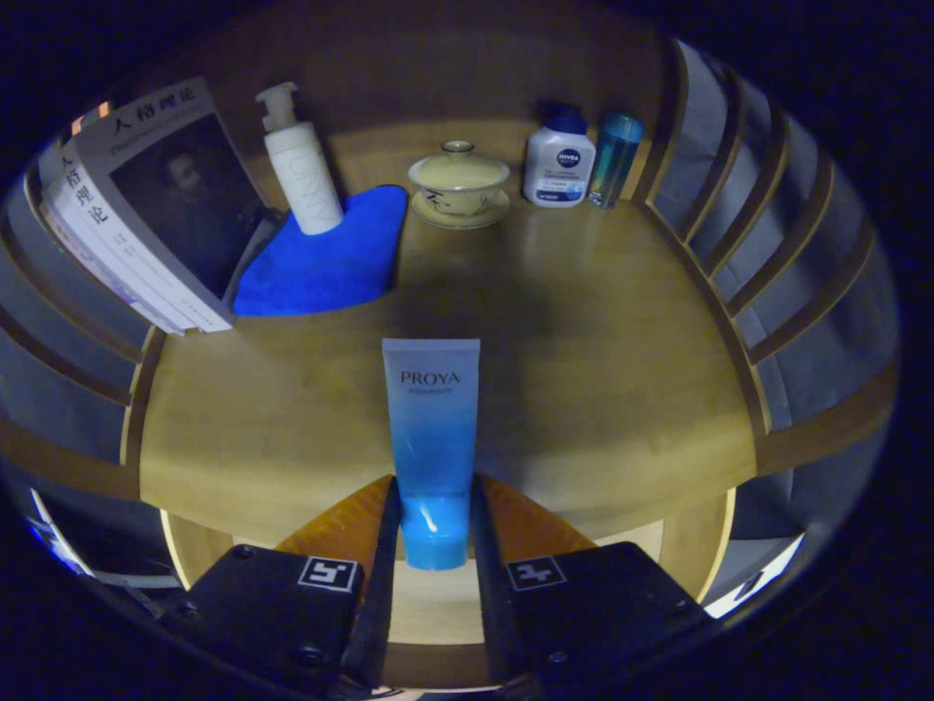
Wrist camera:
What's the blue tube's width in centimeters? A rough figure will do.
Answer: 3
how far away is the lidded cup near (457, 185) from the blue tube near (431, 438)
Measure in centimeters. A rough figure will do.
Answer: 20
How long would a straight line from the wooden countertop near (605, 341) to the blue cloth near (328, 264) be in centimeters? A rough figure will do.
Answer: 21
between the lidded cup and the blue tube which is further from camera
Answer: lidded cup
